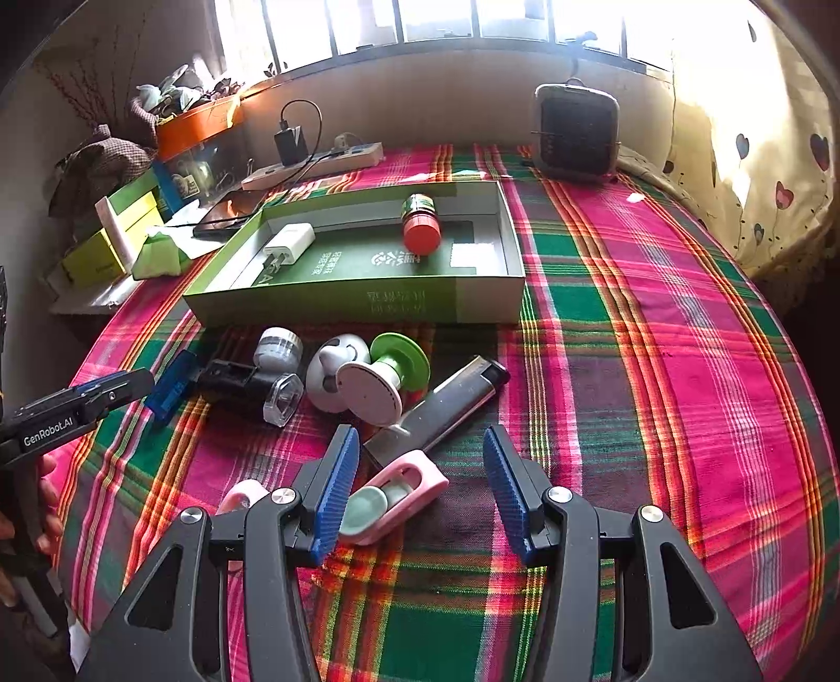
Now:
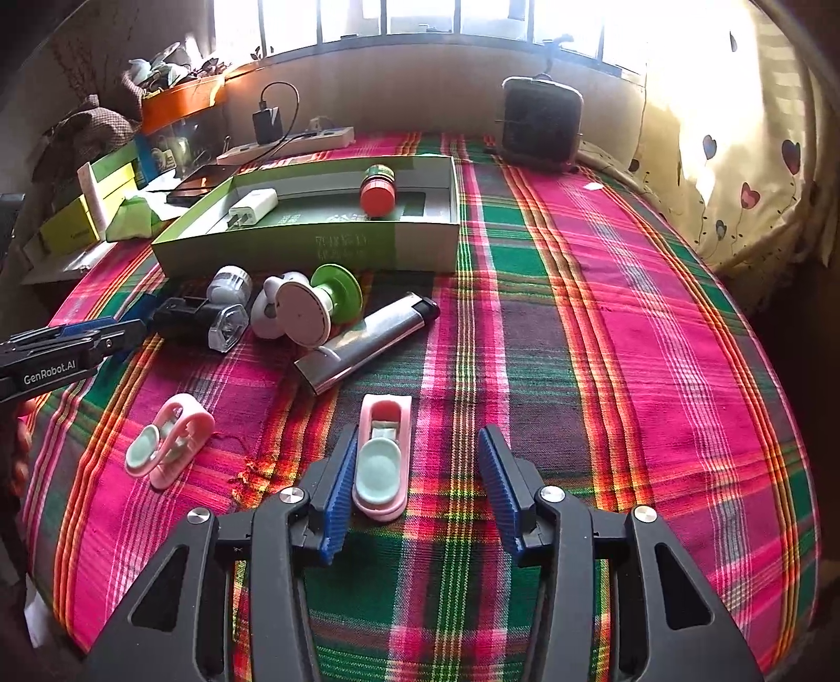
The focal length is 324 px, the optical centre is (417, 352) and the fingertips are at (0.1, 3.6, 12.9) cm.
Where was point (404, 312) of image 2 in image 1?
[474, 382]
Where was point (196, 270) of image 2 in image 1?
[234, 321]
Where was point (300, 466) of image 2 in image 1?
[381, 550]
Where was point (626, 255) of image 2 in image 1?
[679, 283]
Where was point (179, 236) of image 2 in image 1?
[213, 285]
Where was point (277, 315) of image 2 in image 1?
[339, 391]
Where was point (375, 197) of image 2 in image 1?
[423, 235]
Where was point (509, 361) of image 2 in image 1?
[580, 427]
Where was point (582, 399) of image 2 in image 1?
[648, 462]
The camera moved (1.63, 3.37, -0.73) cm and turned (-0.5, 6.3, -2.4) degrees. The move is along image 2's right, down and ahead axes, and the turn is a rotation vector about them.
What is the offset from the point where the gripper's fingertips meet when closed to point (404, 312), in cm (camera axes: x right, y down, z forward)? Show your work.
Match in image 1: (474, 382)
Lens distortion: small
With the camera's turn undone = (474, 382) rotated by (0.5, -6.3, 2.4) degrees = (437, 380)
Parallax in y = 380 - 312 = 68 px
Pixels from centre = 380 - 352 = 28 px
Depth = (focal length * move down - pixels from centre * move ahead) / parallax = (324 * 3.37 - 28 * (-0.73)) / 68 = (1091.88 - (-20.44)) / 68 = 1112.32 / 68 = 16.4 cm
Right of the camera = (x - centre x) * depth / focal length = (404 - 417) * 16.4 / 324 = -0.7 cm
Down from the camera = (y - centre y) * depth / focal length = (312 - 352) * 16.4 / 324 = -2.0 cm
From the fingertips = (right, down, depth) - fingertips = (-0.7, -2.0, 16.4) - (0.1, 3.6, 12.9) = (-0.8, -5.6, 3.5) cm
Between the fingers? no
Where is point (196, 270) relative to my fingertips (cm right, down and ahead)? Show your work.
Match in image 1: (234, 321)
Lens distortion: too large to triangulate
Estimated depth ~ 20.3 cm
Right of the camera ~ -17.3 cm
Down from the camera ~ -6.3 cm
From the fingertips = (right, down, depth) - fingertips = (-17.3, -6.3, 20.3) - (0.1, 3.6, 12.9) = (-17.4, -9.9, 7.4) cm
Between the fingers? no
